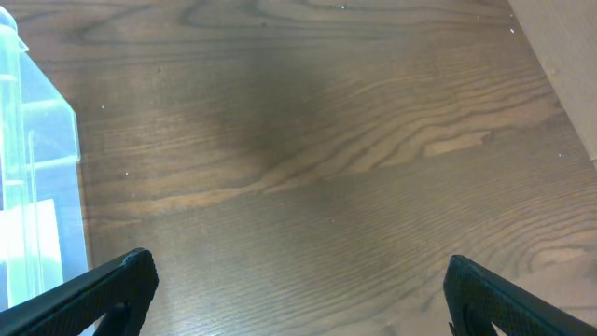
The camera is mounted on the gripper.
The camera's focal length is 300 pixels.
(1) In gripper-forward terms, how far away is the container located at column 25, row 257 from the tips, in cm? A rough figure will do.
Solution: Roughly 8 cm ahead of the tips.
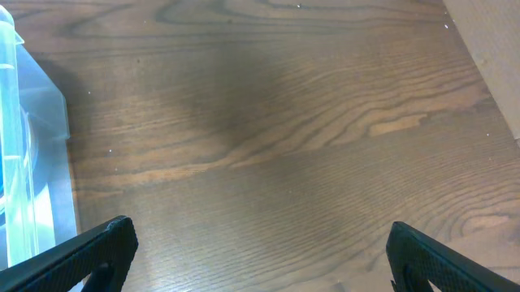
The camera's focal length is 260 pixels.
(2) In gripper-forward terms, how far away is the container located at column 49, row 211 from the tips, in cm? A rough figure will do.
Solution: Roughly 17 cm ahead of the tips.
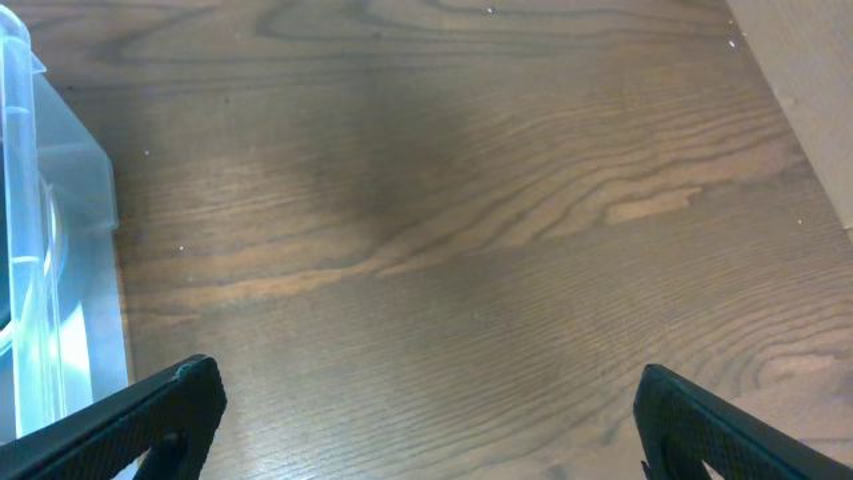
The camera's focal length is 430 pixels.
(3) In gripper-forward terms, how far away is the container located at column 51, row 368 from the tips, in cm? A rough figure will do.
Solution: Roughly 8 cm ahead of the tips.
